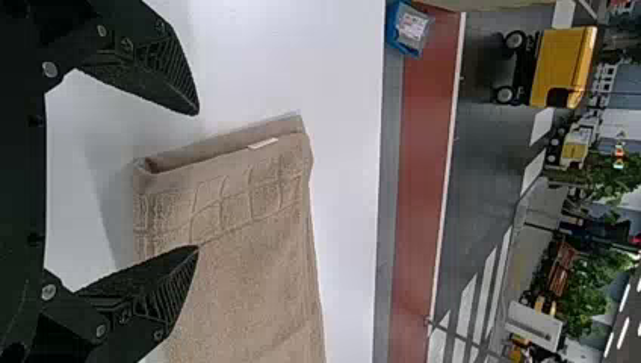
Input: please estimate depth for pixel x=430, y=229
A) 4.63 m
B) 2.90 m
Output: B)
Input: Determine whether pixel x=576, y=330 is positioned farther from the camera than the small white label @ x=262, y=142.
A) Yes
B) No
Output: A)
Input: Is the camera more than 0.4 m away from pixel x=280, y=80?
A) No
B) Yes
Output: A)
